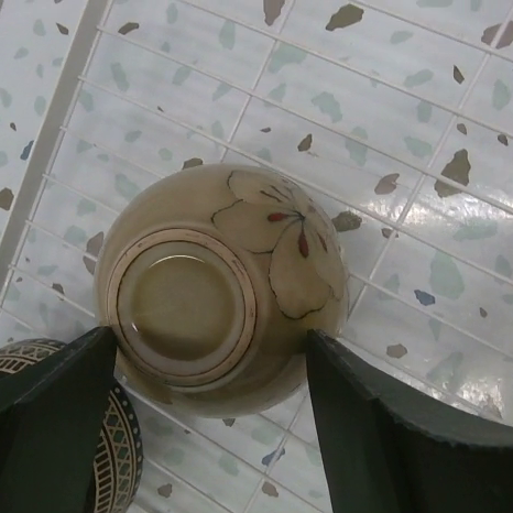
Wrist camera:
Operator: Quick one: is the tan bowl at (220, 264) under 20 centimeters wide?
1) No
2) Yes
Robot: 2
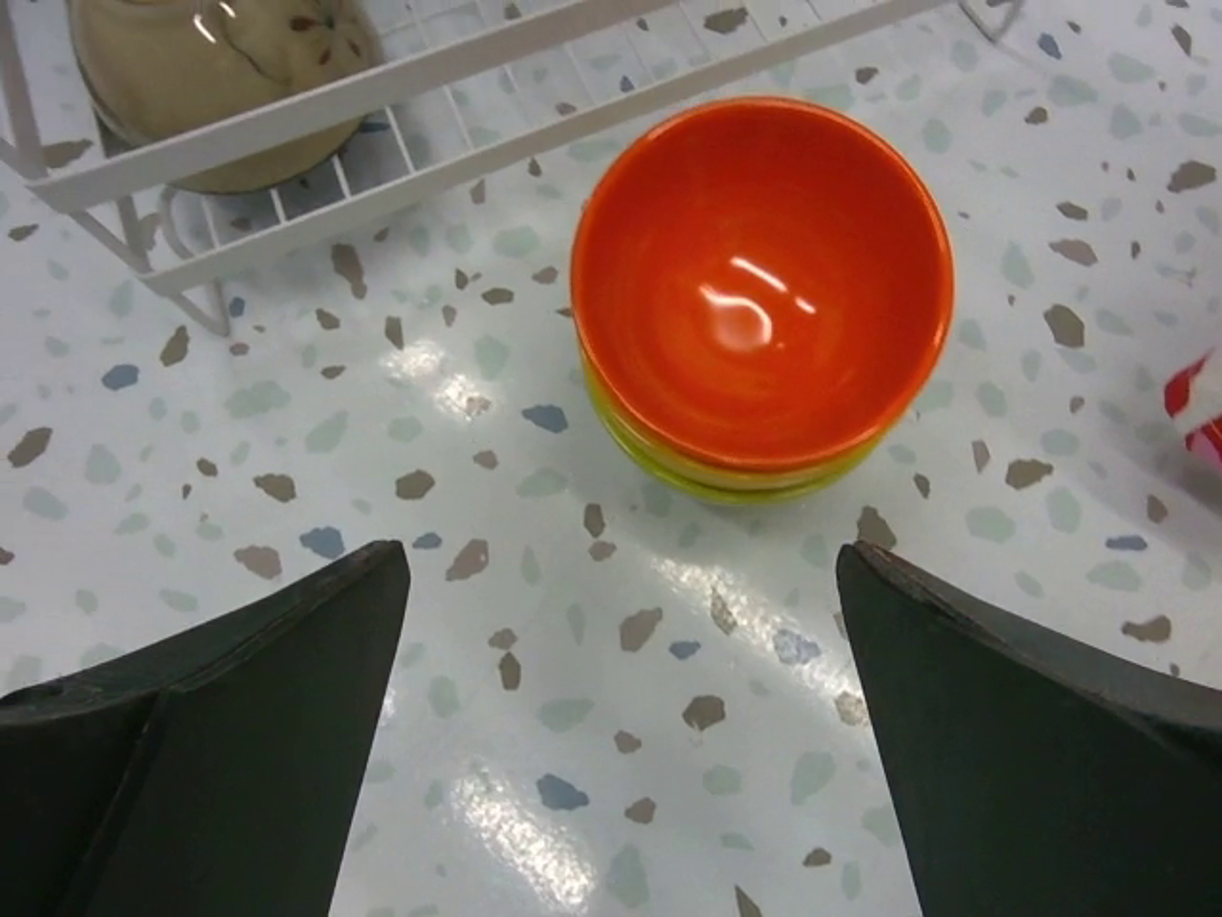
Operator: Quick one: is the orange-red bowl at (766, 272) under 7 centimeters wide?
1) Yes
2) No
Robot: 2
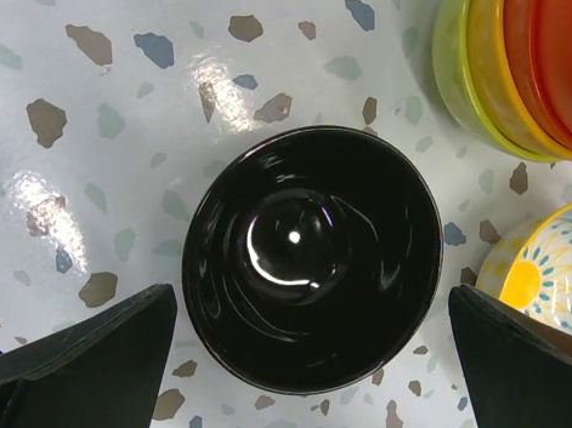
Operator: Quick one: is the black bowl under 7 centimeters wide?
1) Yes
2) No
Robot: 2
